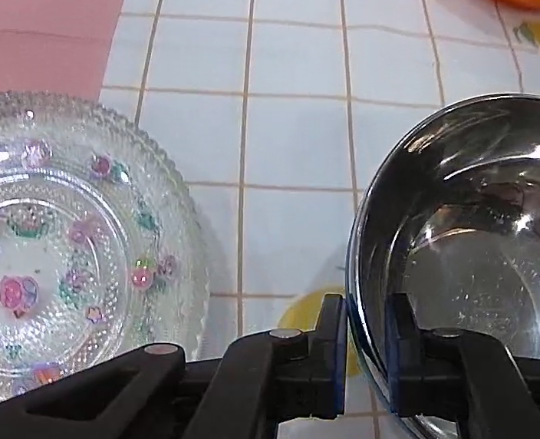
Prompt: i need the depth for the checked lemon cloth seen at (292, 28)
Spell it out.
Response: Two hundred eighty-one millimetres

Prompt: Depth reading at the point at (385, 100)? Spell it out.
Response: Two hundred sixty-six millimetres

Prompt: I want to know how far the steel bowl seen at (522, 242) is from the camera. Spell it out.
Response: One hundred ninety-seven millimetres

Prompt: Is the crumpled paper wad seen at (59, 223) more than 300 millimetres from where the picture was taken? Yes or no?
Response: Not in the image

Prompt: What distance is the point at (270, 37) from the camera at? Spell it out.
Response: Two hundred seventy-six millimetres

